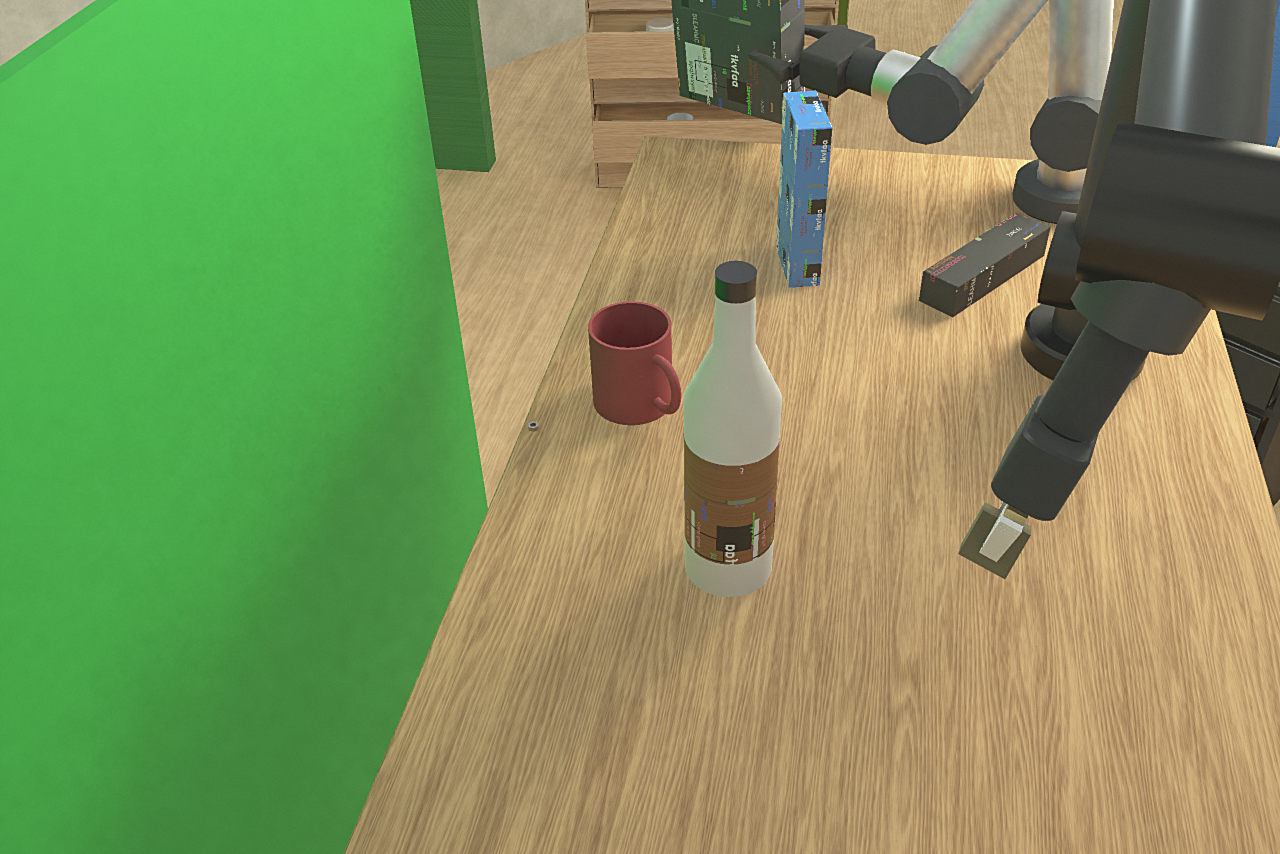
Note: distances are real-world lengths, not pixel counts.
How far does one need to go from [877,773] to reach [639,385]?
0.44m

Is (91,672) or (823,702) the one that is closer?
(823,702)

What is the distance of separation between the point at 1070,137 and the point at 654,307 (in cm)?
57.5

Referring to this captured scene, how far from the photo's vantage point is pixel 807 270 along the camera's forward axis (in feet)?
4.46

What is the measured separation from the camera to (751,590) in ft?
3.34

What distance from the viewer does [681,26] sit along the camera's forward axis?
1.61m

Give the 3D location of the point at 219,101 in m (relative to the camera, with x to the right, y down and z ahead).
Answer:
(-0.416, -0.322, 1.183)

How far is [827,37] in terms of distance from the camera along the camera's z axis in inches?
59.28

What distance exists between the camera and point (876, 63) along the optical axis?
4.766 feet

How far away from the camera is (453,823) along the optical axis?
859 mm

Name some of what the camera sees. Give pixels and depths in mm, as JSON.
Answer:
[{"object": "bottle", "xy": [731, 448], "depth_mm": 909}, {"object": "box", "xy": [803, 187], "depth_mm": 1291}]

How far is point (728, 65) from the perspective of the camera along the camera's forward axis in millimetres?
1606

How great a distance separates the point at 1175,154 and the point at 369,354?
45.89 inches

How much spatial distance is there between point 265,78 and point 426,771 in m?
0.77

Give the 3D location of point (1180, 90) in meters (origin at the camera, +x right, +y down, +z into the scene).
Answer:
(0.311, -0.194, 0.689)

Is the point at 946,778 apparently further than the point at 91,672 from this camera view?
No

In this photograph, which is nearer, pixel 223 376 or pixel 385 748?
pixel 223 376

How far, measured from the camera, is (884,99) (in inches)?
57.18
